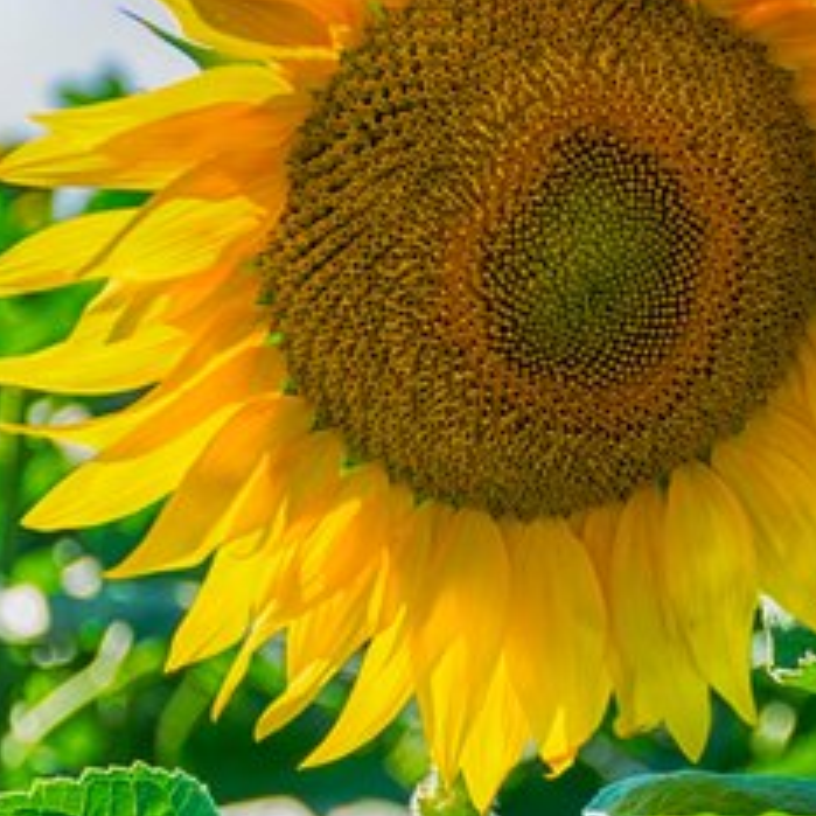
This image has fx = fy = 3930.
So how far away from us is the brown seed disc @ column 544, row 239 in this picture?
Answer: 101.4 cm
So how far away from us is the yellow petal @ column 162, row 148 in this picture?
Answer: 93.2 cm
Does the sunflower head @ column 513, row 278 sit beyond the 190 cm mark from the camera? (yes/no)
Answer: no
